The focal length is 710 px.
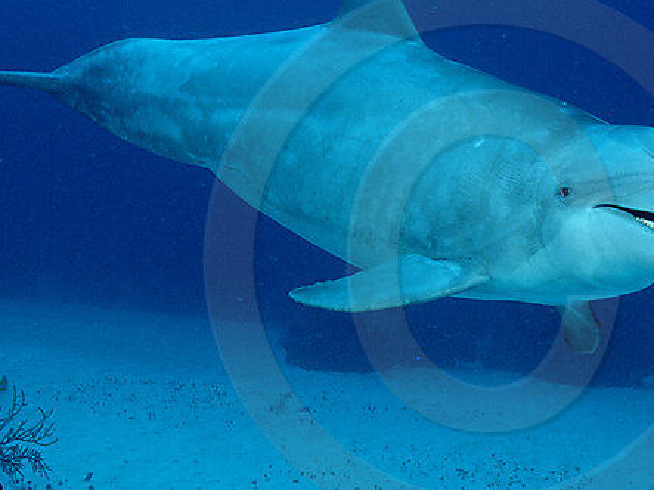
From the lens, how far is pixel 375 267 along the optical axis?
385 centimetres

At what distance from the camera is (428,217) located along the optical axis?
12.9 feet

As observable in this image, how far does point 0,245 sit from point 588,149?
1631 inches

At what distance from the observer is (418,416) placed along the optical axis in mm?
10864

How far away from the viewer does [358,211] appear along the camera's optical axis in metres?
4.38

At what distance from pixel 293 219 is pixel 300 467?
419cm

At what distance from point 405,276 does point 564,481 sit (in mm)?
5741

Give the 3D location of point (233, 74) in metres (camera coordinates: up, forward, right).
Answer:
(1.20, 5.25, -0.60)

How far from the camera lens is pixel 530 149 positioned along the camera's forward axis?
350cm

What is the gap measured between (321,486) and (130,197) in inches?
1647

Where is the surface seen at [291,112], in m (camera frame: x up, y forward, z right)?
(0.87, 4.81, -0.19)

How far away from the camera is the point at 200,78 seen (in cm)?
546

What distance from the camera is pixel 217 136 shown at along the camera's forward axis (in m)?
5.32

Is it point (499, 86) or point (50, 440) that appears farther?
point (50, 440)

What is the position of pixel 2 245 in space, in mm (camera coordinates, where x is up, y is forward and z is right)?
(-7, 40739, -15806)

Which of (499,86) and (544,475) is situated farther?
(544,475)

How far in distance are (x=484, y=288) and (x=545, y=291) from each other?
33 centimetres

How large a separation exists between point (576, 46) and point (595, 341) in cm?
5935

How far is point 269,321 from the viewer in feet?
68.8

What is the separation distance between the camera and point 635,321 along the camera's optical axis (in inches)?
650
